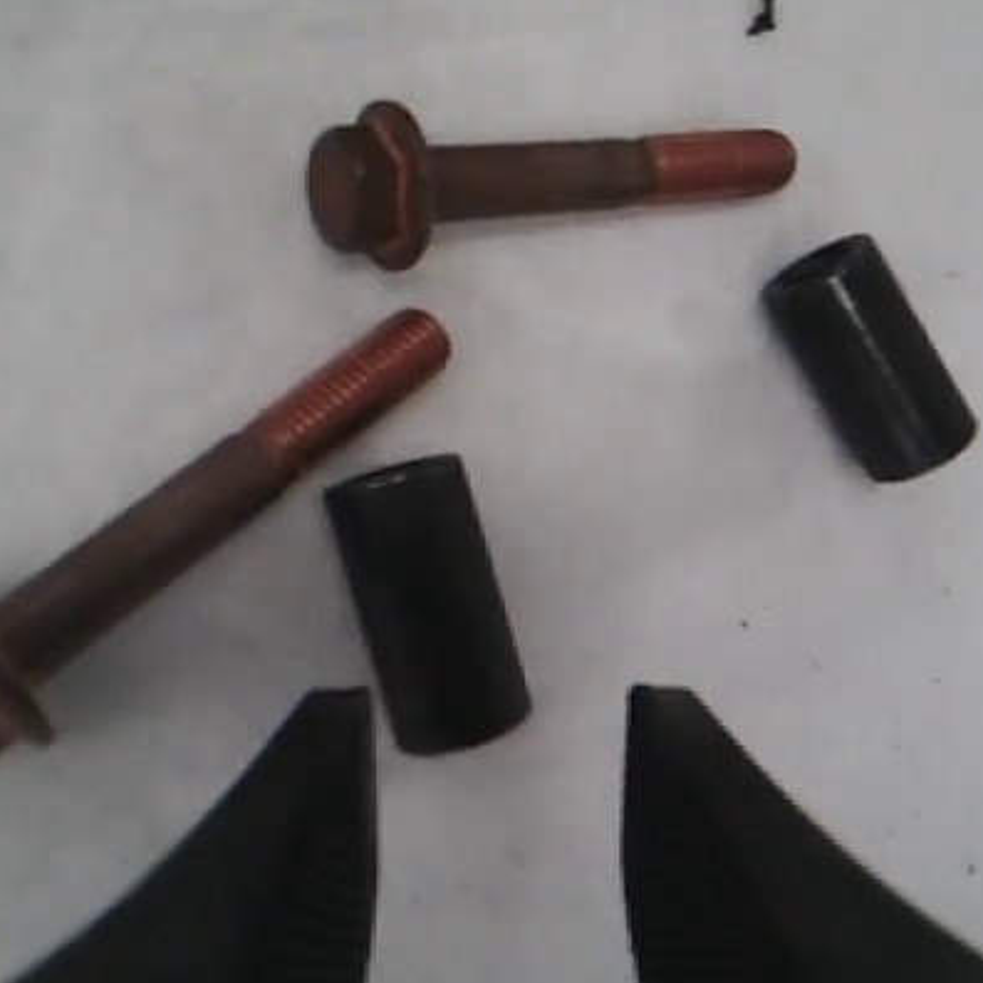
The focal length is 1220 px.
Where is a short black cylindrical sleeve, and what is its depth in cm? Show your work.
Location: (427, 605)
Endpoints: (388, 466), (471, 746)
Size in pixels = √((471 − 388)² + (746 − 466)²) = 292 px
True size ≈ 3.4 cm
Distance = focal length × true size / size in pixels = 1220 × 3.4 / 292 = 14.2 cm
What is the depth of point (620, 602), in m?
0.169
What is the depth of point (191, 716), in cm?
14.3
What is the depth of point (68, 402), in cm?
13.9
